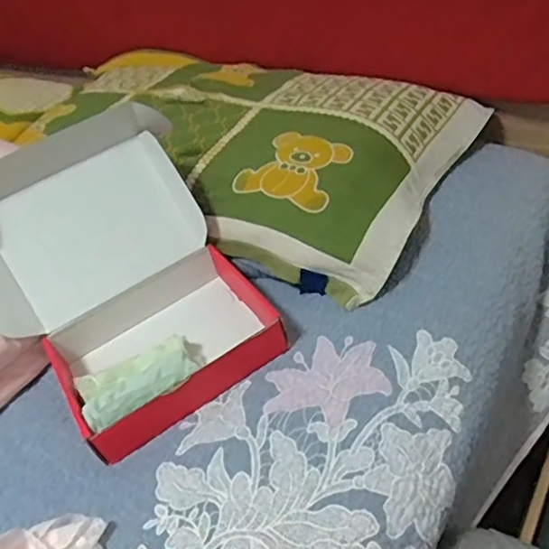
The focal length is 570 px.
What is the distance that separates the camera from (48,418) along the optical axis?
56.9cm

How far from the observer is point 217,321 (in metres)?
0.63

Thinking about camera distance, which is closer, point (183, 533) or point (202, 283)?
point (183, 533)

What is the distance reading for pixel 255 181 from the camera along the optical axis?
629mm

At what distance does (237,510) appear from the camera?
0.46m

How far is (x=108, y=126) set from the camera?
61.0cm

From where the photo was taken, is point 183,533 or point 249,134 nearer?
point 183,533

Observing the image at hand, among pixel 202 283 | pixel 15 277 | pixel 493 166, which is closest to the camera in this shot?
pixel 15 277

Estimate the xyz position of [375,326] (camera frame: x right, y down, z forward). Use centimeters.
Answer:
(10.1, 5.2, 57.4)

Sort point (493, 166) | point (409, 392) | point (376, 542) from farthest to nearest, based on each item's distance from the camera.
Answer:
point (493, 166) → point (409, 392) → point (376, 542)

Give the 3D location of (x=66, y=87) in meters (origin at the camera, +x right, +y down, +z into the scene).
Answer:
(-0.347, -0.313, 0.959)

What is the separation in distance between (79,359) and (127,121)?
0.26 meters

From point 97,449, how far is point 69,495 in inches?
1.92

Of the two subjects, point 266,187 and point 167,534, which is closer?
point 167,534

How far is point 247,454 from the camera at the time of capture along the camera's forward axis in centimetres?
49.7

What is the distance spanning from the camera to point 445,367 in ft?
1.75

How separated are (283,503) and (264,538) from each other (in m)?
0.03

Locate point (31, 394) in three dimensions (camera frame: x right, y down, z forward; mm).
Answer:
(-253, 124, 598)

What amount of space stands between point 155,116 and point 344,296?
0.28 metres

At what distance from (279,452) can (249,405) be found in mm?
60

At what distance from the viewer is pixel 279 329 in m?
0.55

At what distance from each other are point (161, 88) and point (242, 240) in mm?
310

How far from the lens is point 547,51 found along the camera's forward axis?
734 millimetres
